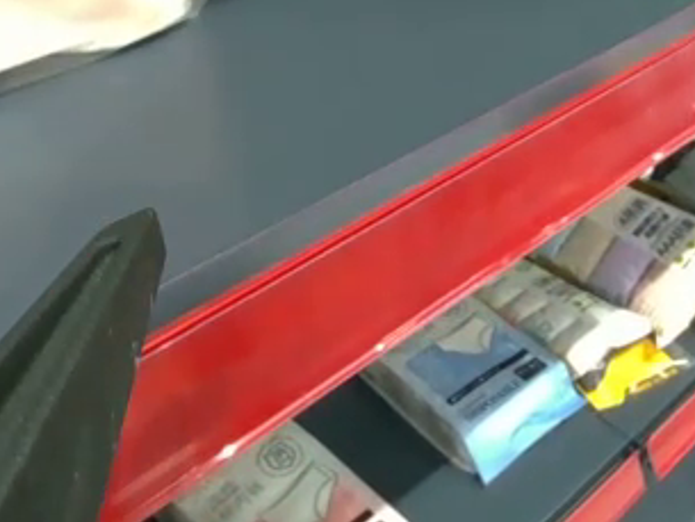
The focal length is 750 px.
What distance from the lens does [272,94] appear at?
10.37 inches

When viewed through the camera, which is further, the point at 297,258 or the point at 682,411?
the point at 682,411

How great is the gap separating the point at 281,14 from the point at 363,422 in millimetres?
424

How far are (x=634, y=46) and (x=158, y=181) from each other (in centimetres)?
18.1

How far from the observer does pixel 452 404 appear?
2.030 feet

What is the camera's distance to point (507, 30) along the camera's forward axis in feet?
0.946

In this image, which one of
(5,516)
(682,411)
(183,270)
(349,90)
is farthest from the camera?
(682,411)

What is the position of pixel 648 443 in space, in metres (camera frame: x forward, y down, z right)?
(0.641, 0.160, 0.264)

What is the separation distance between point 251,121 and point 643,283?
1.816 ft

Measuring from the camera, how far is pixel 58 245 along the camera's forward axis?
0.699ft

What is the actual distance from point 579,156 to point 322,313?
0.117m

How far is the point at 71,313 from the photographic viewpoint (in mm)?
106

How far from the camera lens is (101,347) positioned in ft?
0.348

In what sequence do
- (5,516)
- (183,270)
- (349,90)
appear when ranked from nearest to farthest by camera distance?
(5,516), (183,270), (349,90)

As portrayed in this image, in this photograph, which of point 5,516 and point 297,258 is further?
point 297,258

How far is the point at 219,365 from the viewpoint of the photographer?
7.77 inches

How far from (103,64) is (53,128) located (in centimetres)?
4.4

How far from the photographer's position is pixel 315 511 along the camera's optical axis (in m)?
0.566

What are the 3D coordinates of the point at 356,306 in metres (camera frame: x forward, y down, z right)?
(0.219, 0.013, 0.003)

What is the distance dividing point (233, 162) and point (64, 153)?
0.057m

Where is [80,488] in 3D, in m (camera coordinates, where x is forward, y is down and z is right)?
(0.098, 0.029, -0.034)

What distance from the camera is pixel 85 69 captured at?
0.290 m

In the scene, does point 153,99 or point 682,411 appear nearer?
point 153,99
